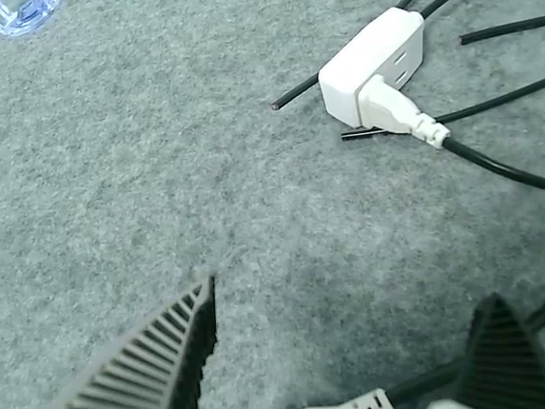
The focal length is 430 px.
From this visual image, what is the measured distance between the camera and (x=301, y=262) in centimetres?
16.5

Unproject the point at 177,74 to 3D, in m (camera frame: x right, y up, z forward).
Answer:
(-0.049, 0.067, 0.223)

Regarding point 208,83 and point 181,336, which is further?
point 208,83

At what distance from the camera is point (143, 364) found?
3.50 inches

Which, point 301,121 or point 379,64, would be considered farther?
point 301,121

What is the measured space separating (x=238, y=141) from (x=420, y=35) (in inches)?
3.38

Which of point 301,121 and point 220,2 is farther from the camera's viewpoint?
point 220,2

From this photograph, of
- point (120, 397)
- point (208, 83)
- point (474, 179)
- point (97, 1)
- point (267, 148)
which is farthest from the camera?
point (97, 1)

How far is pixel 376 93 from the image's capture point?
161mm

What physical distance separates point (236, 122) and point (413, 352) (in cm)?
12.3

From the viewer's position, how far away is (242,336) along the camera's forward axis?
16.0 cm

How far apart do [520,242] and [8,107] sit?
0.27m

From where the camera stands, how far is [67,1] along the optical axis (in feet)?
0.90

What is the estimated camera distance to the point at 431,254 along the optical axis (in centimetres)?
15.4

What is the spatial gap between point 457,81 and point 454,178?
0.145ft

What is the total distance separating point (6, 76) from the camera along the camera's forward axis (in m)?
0.26

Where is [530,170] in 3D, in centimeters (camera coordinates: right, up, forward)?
(9.2, 1.2, 15.7)

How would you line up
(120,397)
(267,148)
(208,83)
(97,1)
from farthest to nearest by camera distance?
(97,1) > (208,83) > (267,148) > (120,397)

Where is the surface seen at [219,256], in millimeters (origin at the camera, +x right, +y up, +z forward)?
(-22, -21, 176)

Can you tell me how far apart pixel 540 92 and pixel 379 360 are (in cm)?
11.8

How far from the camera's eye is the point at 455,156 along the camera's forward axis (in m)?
0.17

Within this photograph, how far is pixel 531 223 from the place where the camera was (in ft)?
0.49

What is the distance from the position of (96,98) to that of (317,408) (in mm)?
190
